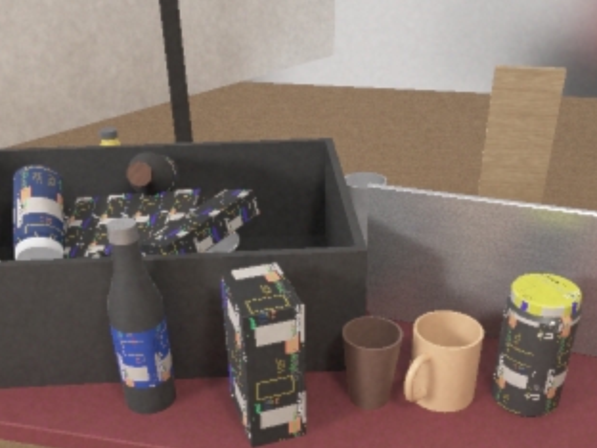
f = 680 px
The bottle @ (138, 324) is it farther from camera than the box @ (203, 224)? Answer: No
Distance of the jar @ (39, 213) from the lens? Answer: Estimated at 91 centimetres.
Let me check the distance from the spot at pixel (69, 280) to the jar @ (39, 213). Answer: About 18 centimetres.
